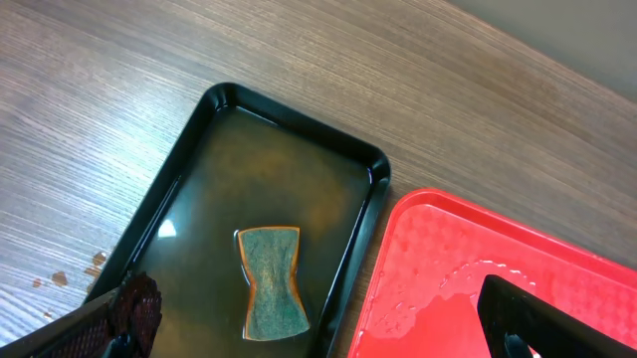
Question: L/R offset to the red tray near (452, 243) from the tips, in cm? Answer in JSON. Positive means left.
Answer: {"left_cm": -14.1}

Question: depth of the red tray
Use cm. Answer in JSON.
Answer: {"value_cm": 34.2}

